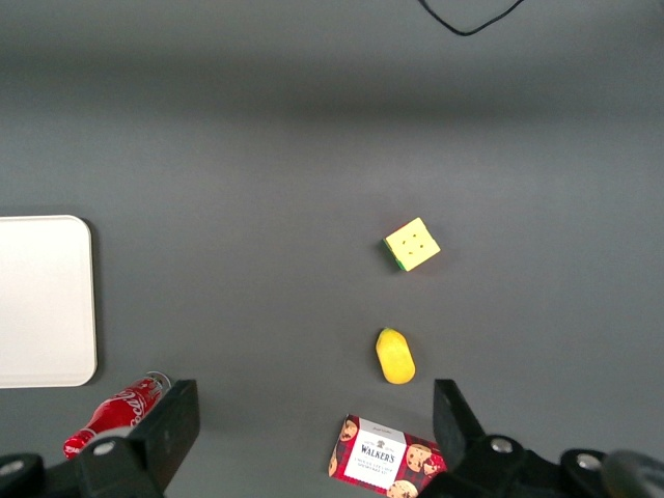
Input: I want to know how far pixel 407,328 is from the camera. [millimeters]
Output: 628 millimeters
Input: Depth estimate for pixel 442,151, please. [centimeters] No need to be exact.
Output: 62 centimeters
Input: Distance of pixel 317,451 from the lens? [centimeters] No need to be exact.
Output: 63 centimeters
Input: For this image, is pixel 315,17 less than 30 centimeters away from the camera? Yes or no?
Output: no
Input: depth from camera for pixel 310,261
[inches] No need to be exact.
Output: 25 inches
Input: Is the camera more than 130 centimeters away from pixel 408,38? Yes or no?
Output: no
